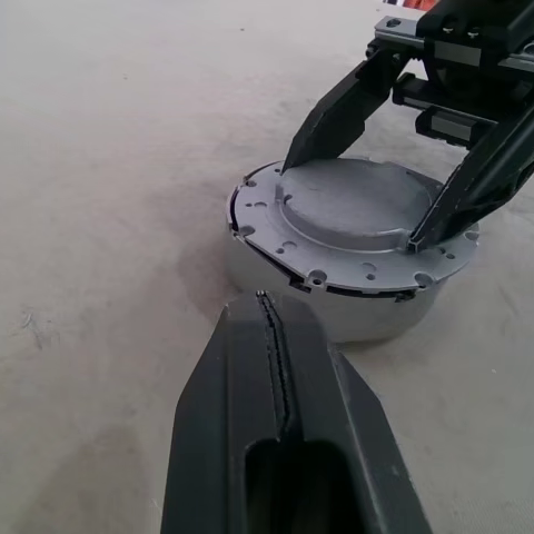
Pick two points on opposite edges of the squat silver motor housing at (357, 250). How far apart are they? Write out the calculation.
Physical size ~ 9.0 cm
Edge pixels: (227, 250), (474, 250)
Size in the image = 474 - 227 = 247 px
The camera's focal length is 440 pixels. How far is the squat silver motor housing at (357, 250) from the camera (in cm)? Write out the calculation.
Depth = focal length * physical size / size in the image = 440 * 9.0 / 247 = 16.0 cm
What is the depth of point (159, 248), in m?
0.193
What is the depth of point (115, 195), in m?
0.219
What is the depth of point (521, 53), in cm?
15.4
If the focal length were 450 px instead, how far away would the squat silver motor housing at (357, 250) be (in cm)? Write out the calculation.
Depth = focal length * physical size / size in the image = 450 * 9.0 / 247 = 16.4 cm
